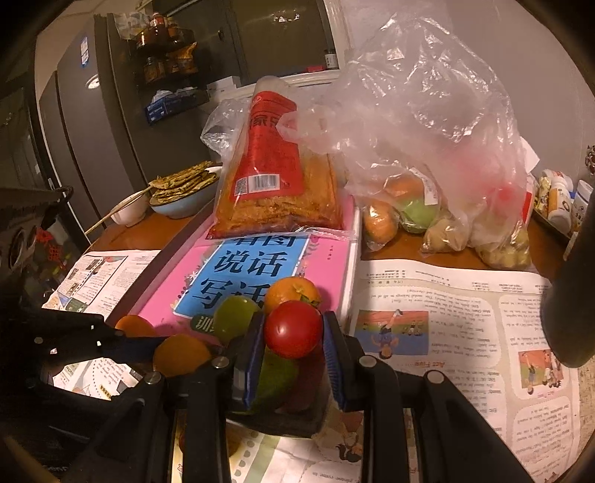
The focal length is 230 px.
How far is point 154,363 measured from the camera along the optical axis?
0.370ft

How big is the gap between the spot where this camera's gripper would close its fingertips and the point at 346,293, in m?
0.081

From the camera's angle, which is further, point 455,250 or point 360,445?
point 455,250

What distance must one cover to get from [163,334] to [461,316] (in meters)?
0.277

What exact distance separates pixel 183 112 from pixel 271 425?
54.78 inches

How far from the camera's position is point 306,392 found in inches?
5.09

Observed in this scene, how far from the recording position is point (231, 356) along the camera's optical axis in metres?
0.084

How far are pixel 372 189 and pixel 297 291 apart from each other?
14.5 cm

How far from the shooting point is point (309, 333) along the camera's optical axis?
0.345 ft

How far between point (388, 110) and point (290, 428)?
26.0 cm

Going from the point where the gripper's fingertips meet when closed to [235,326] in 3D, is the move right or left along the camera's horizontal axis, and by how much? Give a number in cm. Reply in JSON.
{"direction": "left", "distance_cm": 4.1}

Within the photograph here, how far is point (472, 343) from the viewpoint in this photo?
135mm

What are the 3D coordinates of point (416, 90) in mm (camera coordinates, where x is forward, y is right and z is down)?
(148, 115, -161)

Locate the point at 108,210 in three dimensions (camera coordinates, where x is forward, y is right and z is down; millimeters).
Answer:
(888, -992, -262)

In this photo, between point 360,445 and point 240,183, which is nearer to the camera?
point 360,445

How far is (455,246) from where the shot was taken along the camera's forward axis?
202mm

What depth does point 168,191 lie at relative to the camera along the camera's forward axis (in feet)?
1.345

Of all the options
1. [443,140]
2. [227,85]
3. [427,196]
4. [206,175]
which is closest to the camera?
[443,140]

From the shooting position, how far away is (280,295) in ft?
0.528

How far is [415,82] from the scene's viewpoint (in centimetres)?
14.9

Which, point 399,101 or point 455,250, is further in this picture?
point 455,250

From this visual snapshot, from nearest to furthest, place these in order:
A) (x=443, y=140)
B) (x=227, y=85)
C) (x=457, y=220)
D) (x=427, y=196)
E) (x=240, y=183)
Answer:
(x=443, y=140) < (x=457, y=220) < (x=427, y=196) < (x=240, y=183) < (x=227, y=85)

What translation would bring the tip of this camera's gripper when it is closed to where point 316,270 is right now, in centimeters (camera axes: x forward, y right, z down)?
(9.4, 2.0, -2.6)

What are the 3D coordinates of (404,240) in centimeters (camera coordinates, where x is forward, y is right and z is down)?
(24.6, 12.8, -2.2)

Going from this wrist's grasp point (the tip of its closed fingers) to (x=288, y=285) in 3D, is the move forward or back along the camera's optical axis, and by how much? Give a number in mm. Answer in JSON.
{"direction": "forward", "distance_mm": 35}

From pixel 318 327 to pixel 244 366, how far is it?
44 millimetres

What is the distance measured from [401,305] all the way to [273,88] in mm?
324
